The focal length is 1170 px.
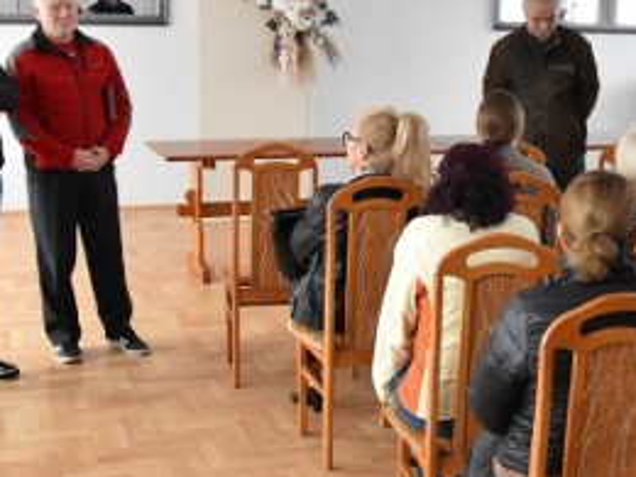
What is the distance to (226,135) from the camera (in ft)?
28.4

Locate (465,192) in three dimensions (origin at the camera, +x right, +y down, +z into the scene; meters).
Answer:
(0.37, -0.12, 2.93)

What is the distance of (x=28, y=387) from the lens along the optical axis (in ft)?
15.2

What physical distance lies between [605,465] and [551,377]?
25 centimetres

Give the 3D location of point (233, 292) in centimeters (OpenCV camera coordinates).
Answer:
(-30, 20, 443)

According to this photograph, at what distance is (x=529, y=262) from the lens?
2838 mm

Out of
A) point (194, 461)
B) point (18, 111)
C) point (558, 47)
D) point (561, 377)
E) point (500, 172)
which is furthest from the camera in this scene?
point (558, 47)

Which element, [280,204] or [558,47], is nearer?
[280,204]

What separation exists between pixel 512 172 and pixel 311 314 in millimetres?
912

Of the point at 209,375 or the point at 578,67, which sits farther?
the point at 578,67

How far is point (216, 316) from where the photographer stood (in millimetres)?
5627

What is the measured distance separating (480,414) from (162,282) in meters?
4.10

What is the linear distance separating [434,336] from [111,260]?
2553 mm

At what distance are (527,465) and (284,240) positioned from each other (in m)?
1.84

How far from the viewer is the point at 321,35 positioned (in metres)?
8.37

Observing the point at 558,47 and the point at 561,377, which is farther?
the point at 558,47

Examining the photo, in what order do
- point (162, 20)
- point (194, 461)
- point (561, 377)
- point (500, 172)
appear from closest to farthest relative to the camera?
point (561, 377) < point (500, 172) < point (194, 461) < point (162, 20)

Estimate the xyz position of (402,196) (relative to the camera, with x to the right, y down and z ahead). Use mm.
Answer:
(261, -128, 3609)

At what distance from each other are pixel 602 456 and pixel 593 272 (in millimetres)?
359

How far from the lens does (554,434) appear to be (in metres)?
2.28

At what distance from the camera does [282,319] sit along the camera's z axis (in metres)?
5.55

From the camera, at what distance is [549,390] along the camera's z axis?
6.98 feet

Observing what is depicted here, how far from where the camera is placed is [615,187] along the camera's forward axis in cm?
232
